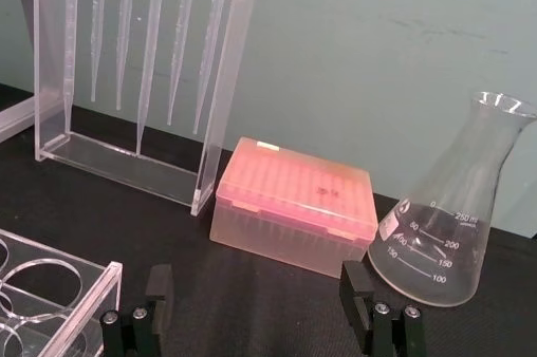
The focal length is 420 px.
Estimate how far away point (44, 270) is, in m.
0.264
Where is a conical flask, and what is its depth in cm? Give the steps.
Position in the image: (446, 218)
Opposite edges: (411, 299), (487, 92)
Size in the image = √((487 - 411)² + (299 - 92)²) = 221 px
Actual size ≈ 15.4 cm
Depth = focal length · actual size / size in the image = 420 · 15.4 / 221 = 29.3 cm
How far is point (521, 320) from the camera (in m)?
0.311
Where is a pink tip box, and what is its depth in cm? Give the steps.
Position in the image: (295, 206)
Opposite edges: (218, 187), (374, 231)
Size in the image = √((374 - 218)² + (231 - 187)²) = 162 px
Actual size ≈ 11.2 cm
Depth = focal length · actual size / size in the image = 420 · 11.2 / 162 = 29.0 cm
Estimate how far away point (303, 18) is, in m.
0.668
